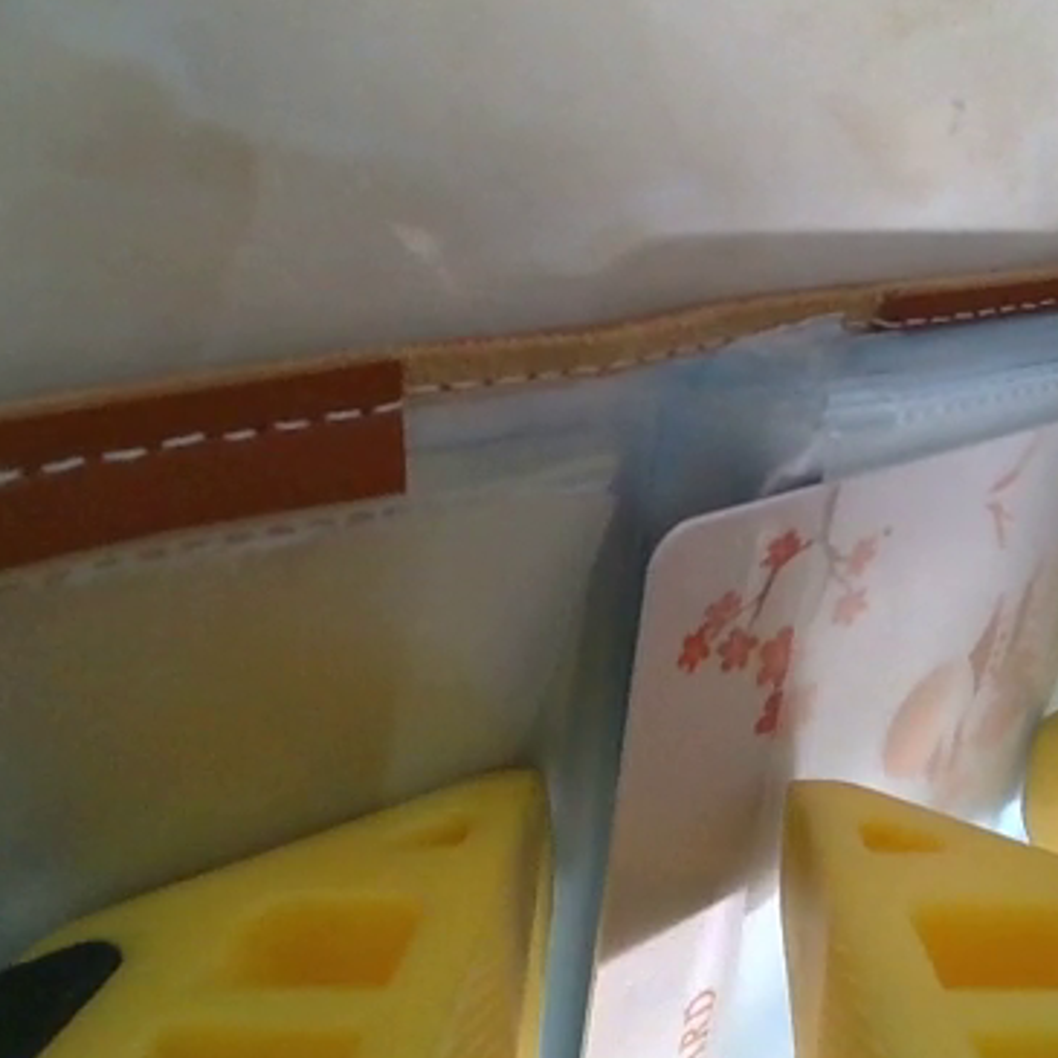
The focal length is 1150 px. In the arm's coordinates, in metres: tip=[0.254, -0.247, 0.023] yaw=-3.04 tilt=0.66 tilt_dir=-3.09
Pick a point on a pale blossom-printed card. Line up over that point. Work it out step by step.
Pale blossom-printed card: at (694, 842)
Spot straight below the gripper: (669, 831)
Gap right in the picture ≈ -0.002 m
Gap up in the picture ≈ 0.004 m
Picture right, in the arm's axes = (cos(yaw), sin(yaw)) = (cos(-3.04), sin(-3.04)) = (-0.995, -0.101)
Picture up, in the arm's axes = (-sin(yaw), cos(yaw)) = (0.101, -0.995)
Move = gap right × picture right + gap up × picture up = -0.002 × (-0.995, -0.101) + 0.004 × (0.101, -0.995) = (0.002, -0.004) m
Goal = tip + move = (0.254, -0.247) + (0.002, -0.004) = (0.256, -0.251) m
Distance to move = √(0.002² + (-0.004)²) = 0.004 m
Lined up before the move (within 0.02 m)? 0.004 < 0.02, so yes
